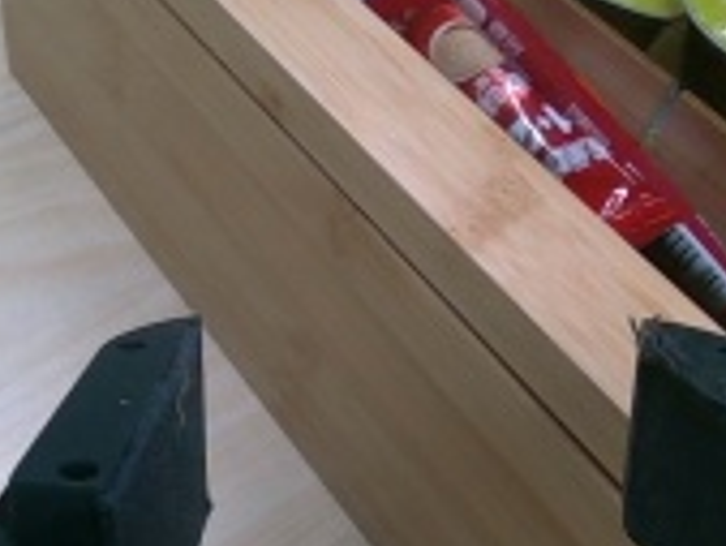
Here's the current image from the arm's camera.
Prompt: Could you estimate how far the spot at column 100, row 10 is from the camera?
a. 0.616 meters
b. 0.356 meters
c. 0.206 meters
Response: c

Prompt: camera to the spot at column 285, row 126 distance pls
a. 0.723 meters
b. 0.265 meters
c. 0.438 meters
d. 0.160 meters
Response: d

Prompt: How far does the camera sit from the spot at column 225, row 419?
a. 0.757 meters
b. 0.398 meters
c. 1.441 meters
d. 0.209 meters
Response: d

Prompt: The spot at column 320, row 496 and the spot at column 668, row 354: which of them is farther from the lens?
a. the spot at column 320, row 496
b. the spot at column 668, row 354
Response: a

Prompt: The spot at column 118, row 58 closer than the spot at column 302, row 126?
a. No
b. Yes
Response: a

